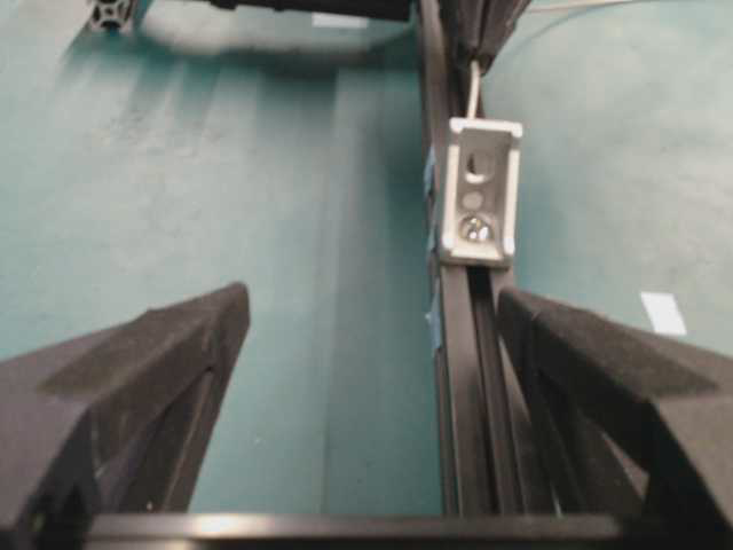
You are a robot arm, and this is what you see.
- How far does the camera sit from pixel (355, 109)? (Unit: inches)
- About 12.7 inches.
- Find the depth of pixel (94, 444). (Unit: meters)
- About 0.089 meters.
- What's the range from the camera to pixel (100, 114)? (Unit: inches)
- About 12.1 inches.
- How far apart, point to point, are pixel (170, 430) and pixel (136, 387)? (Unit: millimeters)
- About 35 millimeters.
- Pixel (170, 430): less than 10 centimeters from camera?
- No.
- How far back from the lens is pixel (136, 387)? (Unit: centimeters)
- About 10.0 centimeters.
